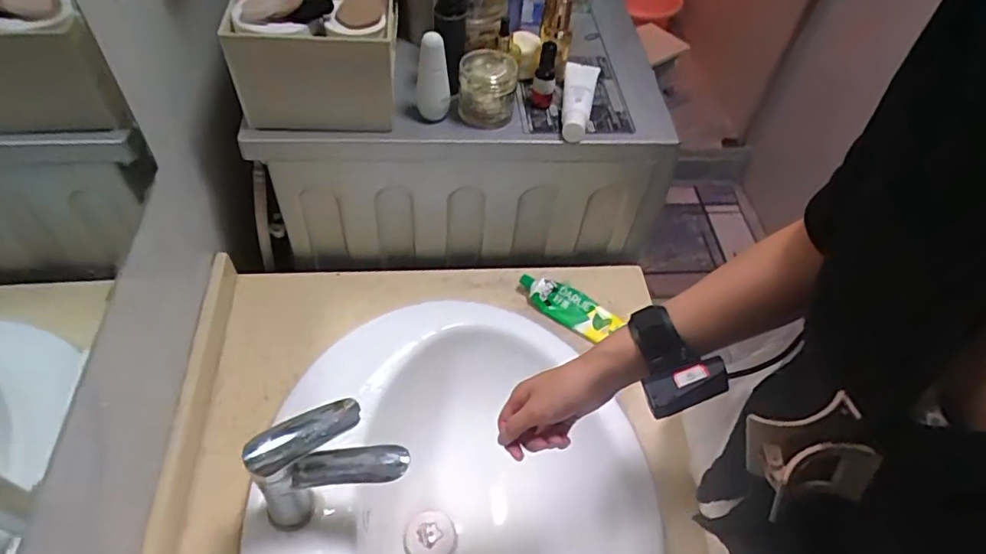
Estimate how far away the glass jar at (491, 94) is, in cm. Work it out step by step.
Endpoints: (487, 49), (487, 129)
Real size ≈ 10.4 cm
Size in the image = 129 - 49 = 80 px
Focal length ≈ 590 px
Depth = focal length * real size / size in the image = 590 * 10.4 / 80 = 76.7 cm
